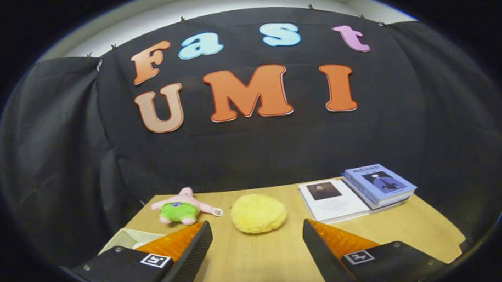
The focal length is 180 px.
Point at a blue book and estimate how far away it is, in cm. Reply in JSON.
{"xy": [384, 186], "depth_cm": 48.0}
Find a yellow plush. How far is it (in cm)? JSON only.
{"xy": [259, 213], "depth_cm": 44.5}
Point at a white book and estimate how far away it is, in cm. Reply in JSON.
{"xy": [335, 205], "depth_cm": 53.4}
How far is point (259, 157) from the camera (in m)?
0.791
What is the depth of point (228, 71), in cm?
63.8
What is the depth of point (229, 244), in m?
0.456
